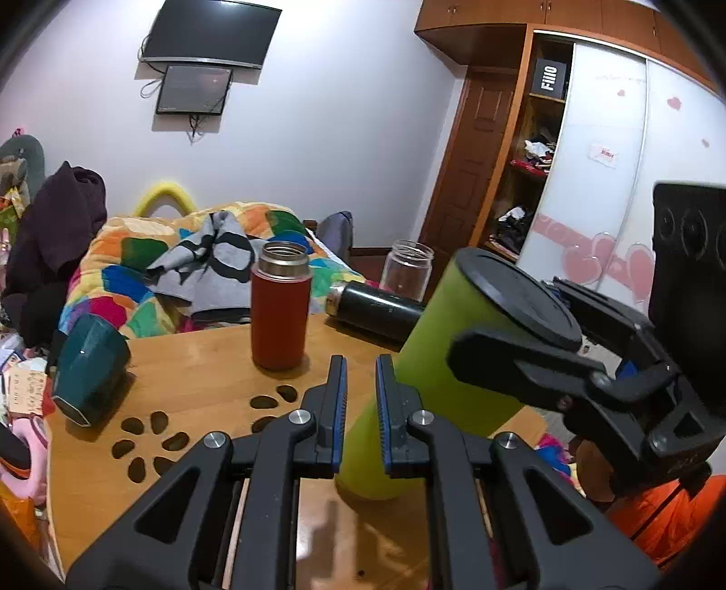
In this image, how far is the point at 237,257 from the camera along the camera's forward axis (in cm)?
53.1

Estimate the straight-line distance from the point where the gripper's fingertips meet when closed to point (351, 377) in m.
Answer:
0.183

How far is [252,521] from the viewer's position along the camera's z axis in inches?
1.61

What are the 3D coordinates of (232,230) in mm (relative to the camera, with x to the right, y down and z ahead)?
(-298, -144, 574)

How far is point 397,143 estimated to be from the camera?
2053 millimetres

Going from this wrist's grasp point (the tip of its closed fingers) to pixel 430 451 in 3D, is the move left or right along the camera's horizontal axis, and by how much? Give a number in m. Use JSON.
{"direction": "right", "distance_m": 0.019}

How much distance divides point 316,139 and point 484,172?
1.371 meters

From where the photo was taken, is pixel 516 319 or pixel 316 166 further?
pixel 316 166

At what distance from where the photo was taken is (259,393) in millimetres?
250

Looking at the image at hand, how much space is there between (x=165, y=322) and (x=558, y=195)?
1608 millimetres

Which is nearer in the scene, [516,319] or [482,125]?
[516,319]

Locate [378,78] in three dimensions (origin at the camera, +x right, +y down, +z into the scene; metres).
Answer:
(0.111, -1.593, 1.620)

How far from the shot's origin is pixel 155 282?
0.465m

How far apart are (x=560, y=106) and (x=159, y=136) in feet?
7.463

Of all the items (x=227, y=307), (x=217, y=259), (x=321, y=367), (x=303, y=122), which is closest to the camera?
(x=321, y=367)

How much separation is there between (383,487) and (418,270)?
30.1 centimetres

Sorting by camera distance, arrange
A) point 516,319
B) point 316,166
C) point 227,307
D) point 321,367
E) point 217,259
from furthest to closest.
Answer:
1. point 316,166
2. point 217,259
3. point 227,307
4. point 321,367
5. point 516,319

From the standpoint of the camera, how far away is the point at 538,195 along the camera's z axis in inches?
56.43

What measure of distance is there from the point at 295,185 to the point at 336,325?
163.9 cm

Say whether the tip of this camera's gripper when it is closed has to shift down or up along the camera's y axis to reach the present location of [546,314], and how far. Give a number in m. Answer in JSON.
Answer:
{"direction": "up", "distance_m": 0.027}

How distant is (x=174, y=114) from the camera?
3.393ft

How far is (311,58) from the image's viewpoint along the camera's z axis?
4.245 ft

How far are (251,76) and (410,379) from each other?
71.92 inches

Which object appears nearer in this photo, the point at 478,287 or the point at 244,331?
the point at 478,287

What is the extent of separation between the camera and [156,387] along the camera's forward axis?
210 millimetres

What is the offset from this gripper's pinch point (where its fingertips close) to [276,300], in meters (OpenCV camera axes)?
(-0.079, -0.028, 0.115)

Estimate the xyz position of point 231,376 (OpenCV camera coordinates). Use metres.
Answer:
(-0.137, 0.086, 0.260)
